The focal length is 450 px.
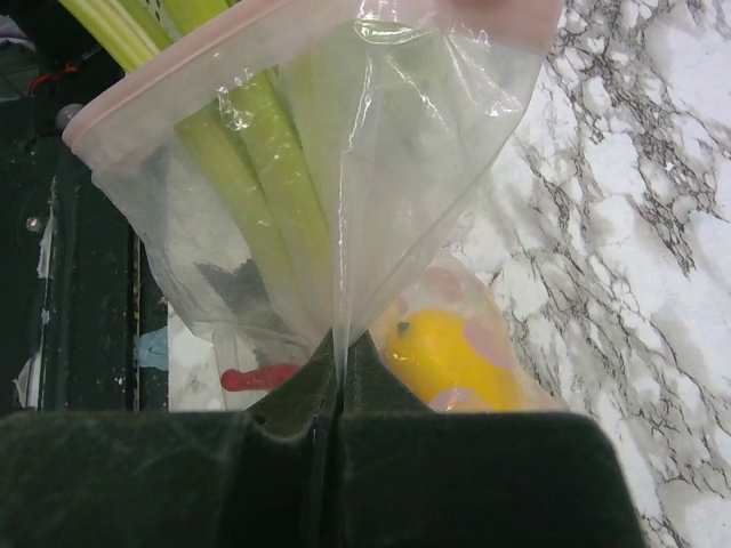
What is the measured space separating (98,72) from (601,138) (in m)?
0.444

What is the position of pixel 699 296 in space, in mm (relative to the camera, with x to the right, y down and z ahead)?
(233, 14, 313)

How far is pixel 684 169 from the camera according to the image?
0.347m

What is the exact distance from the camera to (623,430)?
28.6 centimetres

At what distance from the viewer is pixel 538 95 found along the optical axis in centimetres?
37.8

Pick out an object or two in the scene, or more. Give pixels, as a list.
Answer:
- red chili (257, 377)

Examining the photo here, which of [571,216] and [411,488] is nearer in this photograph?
[411,488]

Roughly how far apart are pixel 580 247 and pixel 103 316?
0.359 metres

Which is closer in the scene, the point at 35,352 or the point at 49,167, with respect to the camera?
the point at 35,352

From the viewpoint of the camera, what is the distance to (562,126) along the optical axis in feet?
1.201

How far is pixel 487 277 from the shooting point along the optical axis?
0.325 m

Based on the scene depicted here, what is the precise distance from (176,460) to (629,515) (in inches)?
1.24

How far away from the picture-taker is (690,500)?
270 millimetres

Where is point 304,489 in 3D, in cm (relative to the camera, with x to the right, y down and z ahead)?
(-0.8, 2.5, 5.3)

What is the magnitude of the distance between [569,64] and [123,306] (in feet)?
1.373

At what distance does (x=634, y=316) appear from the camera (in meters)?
0.310

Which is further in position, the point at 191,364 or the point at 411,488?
the point at 191,364

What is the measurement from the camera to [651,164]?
13.76 inches
